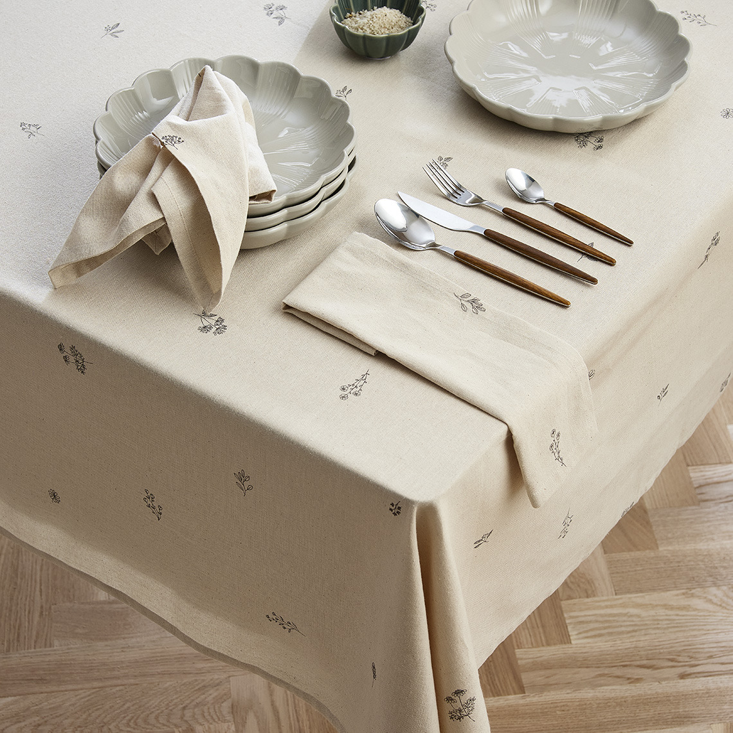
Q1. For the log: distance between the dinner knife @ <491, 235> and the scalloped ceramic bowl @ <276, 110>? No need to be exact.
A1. 24 cm

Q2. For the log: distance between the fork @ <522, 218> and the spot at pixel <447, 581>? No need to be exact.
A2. 33 cm

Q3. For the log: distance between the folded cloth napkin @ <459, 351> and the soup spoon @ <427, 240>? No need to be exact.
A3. 12 cm

